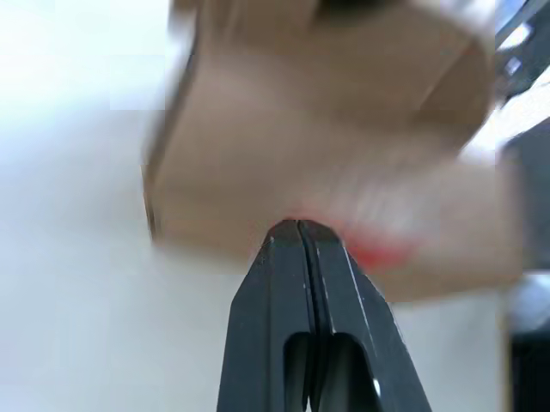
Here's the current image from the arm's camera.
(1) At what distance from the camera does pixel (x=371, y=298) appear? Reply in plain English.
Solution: Approximately 6.3 centimeters.
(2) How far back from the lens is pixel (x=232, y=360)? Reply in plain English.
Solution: The camera is 5.5 centimeters from pixel (x=232, y=360).
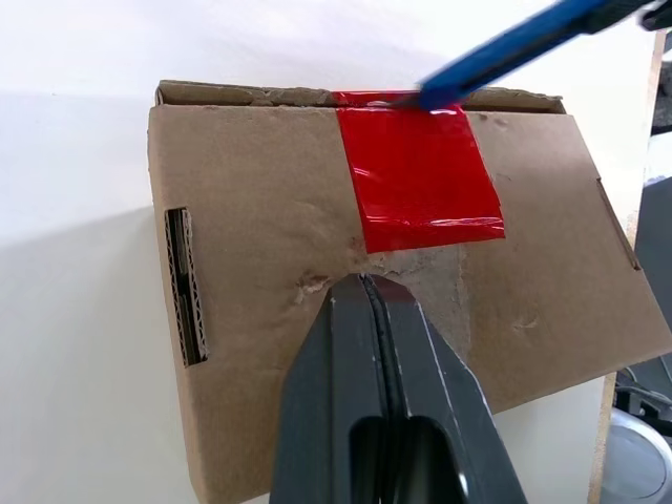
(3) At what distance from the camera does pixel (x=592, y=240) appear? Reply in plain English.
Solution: Approximately 13.9 centimeters.
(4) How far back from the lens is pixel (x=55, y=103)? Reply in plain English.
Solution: The camera is 15.4 centimeters from pixel (x=55, y=103).
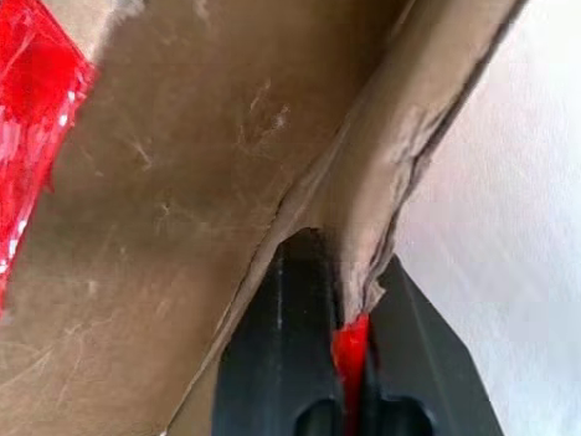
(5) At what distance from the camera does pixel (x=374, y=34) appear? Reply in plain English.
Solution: Approximately 8.8 centimeters.
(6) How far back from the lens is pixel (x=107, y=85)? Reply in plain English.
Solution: The camera is 6.9 centimeters from pixel (x=107, y=85).
